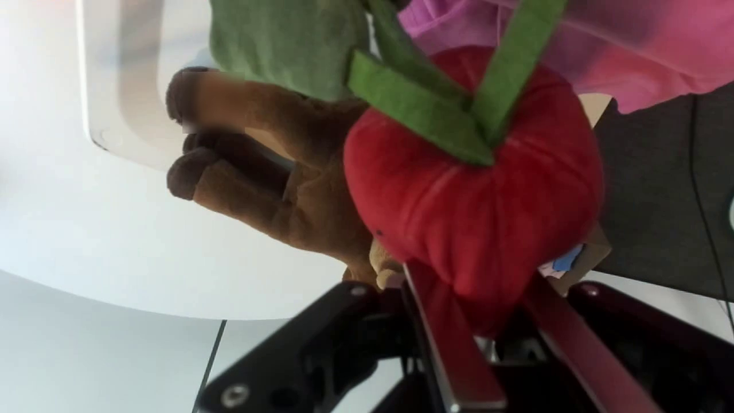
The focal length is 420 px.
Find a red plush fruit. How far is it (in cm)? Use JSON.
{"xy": [483, 221], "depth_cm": 10.7}
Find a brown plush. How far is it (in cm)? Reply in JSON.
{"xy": [264, 197], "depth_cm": 24.3}
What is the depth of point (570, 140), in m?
0.111
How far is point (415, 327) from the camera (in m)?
0.101
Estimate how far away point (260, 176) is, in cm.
25.5
